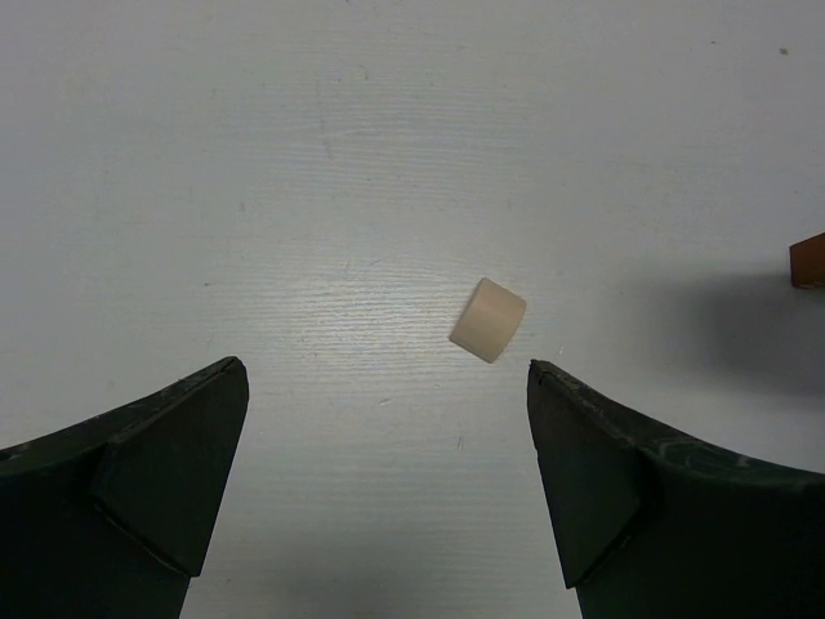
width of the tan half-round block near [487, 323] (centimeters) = 3.0
